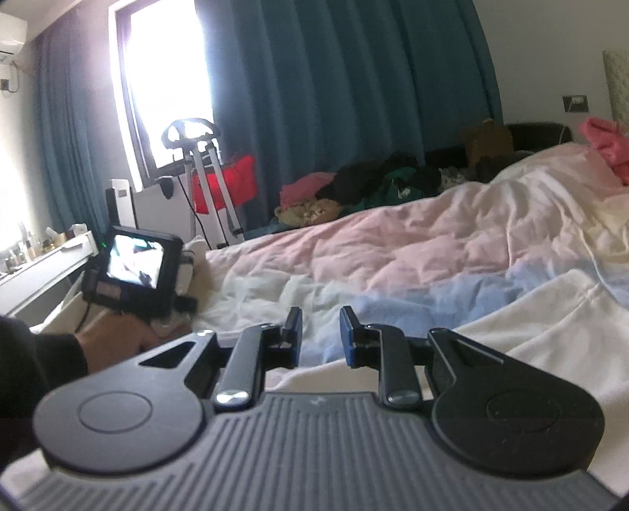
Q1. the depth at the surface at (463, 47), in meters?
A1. Measured from the camera, the surface at (463, 47) is 1.29 m away.

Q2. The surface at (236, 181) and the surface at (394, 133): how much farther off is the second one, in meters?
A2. The camera's distance to the surface at (394, 133) is greater than its distance to the surface at (236, 181) by 0.26 m.

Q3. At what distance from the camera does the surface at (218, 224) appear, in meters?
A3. The estimated depth of the surface at (218, 224) from the camera is 1.16 m.

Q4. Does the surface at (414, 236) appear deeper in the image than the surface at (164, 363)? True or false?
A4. True

